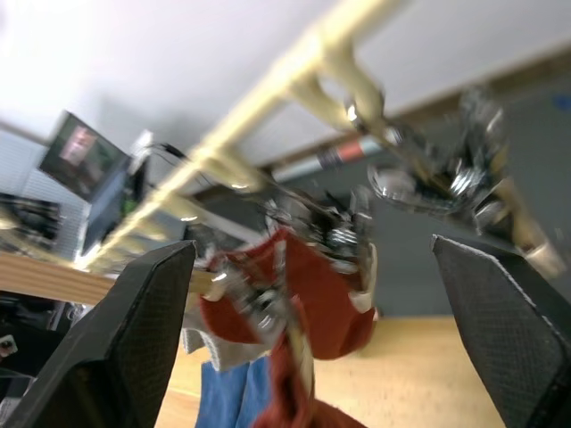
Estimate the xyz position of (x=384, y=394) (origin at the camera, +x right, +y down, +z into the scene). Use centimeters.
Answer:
(8.5, 15.7, 29.5)

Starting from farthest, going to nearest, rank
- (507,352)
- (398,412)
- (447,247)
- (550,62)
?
(550,62) → (398,412) → (447,247) → (507,352)

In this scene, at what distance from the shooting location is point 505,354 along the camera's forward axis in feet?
0.231

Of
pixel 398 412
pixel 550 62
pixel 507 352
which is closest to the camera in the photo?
pixel 507 352

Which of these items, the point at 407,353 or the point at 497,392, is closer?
the point at 497,392

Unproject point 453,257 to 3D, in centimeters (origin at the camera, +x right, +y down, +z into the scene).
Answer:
(4.6, 1.3, 9.4)

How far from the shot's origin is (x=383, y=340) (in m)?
0.315

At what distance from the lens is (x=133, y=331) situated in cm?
6.3

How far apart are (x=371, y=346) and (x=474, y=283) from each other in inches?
10.45

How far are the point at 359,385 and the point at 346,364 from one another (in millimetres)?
23

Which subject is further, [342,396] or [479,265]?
[342,396]

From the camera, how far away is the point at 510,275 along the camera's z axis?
70 millimetres

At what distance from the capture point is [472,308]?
0.274 ft

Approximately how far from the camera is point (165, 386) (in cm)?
8.0

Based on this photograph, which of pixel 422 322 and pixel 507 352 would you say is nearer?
pixel 507 352

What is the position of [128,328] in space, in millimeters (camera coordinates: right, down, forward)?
(-28, 21, 62)

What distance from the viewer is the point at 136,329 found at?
0.065 m

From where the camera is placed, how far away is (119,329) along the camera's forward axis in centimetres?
6.1

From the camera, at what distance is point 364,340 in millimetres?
310

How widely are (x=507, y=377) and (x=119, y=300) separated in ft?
0.260

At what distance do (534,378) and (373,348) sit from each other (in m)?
0.277

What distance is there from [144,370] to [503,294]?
7.4 cm

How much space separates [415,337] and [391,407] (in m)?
0.061
